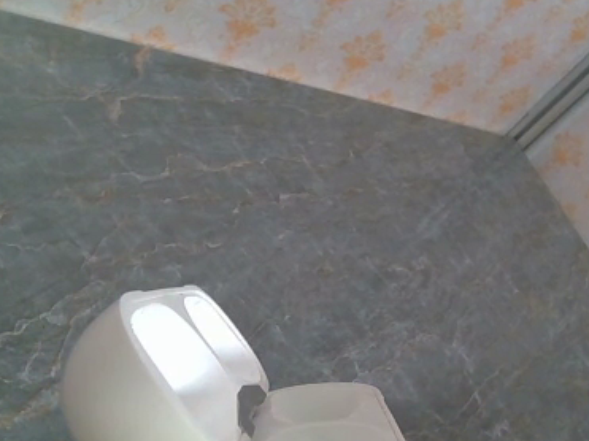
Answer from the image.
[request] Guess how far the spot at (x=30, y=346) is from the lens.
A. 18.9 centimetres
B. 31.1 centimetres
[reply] B. 31.1 centimetres
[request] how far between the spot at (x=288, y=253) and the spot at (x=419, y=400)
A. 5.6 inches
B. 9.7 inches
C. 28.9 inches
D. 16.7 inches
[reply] A. 5.6 inches
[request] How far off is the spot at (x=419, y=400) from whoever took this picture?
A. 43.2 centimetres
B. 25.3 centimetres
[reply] A. 43.2 centimetres
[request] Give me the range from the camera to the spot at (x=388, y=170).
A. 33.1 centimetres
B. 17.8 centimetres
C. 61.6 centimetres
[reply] C. 61.6 centimetres
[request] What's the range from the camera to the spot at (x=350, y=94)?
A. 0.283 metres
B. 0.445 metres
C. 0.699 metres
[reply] C. 0.699 metres
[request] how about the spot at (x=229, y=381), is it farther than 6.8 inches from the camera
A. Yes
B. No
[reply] B. No
